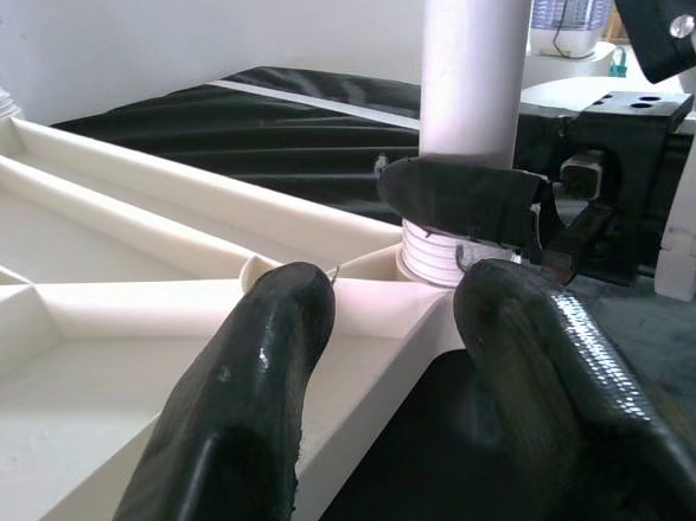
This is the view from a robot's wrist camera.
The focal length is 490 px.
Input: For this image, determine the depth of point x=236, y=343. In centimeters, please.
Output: 6.6 centimeters
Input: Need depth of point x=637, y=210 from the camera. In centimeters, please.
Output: 14.3 centimeters
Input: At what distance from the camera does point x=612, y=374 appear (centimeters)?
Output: 6.0 centimeters
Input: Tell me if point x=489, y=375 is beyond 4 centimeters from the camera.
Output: Yes
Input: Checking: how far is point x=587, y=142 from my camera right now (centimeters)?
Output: 15.2 centimeters
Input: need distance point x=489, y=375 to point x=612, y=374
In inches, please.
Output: 0.9 inches
